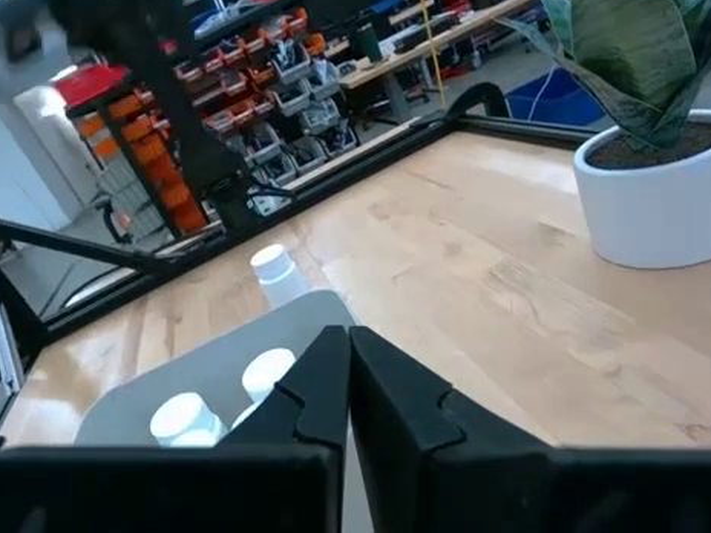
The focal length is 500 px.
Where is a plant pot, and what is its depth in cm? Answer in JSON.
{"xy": [668, 212], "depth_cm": 30.7}
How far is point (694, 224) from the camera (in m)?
0.307
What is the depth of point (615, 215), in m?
0.331
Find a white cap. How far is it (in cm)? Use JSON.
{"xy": [270, 262], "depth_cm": 46.3}
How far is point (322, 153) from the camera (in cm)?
263.0
